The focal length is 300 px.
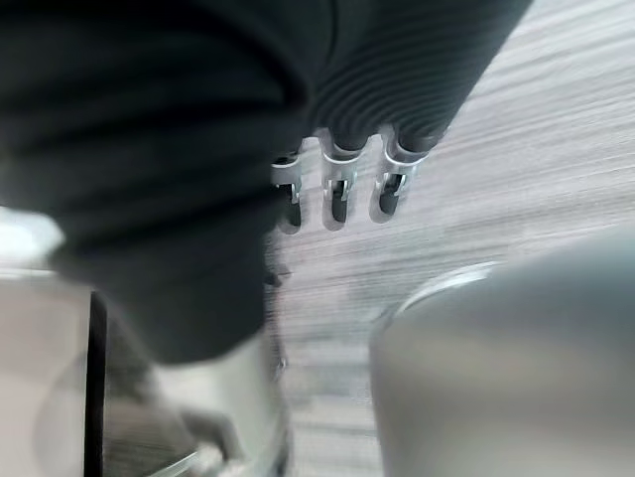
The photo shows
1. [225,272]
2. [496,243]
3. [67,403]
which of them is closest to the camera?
[225,272]

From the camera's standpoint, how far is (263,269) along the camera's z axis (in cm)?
6.9

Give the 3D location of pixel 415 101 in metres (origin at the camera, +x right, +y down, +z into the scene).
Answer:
(0.040, -0.056, 0.112)

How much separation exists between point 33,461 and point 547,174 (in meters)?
1.244

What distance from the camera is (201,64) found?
0.137 feet

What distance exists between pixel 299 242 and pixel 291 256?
3.5 centimetres

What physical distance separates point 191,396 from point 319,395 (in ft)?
1.827

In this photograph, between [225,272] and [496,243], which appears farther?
[496,243]

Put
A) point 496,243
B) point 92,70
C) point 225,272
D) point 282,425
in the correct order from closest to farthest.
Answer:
point 92,70 → point 225,272 → point 282,425 → point 496,243

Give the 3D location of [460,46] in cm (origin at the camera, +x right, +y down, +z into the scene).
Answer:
(4.7, -6.2, 9.0)

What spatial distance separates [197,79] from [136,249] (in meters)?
0.030

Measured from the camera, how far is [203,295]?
6.3cm

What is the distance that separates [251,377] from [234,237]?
0.060m

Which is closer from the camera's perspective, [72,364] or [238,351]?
[238,351]

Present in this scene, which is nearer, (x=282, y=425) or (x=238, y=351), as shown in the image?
(x=238, y=351)

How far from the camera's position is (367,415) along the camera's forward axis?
535 mm

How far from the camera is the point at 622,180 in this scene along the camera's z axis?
0.434 metres

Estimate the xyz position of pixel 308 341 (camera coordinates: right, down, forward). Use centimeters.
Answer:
(-0.1, 18.6, 61.1)

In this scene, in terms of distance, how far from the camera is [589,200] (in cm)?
44.8

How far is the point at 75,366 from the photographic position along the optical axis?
0.809 meters

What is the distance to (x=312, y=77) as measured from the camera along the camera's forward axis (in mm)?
55

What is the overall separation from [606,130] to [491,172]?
0.554ft

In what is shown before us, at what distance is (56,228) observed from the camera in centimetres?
5.0
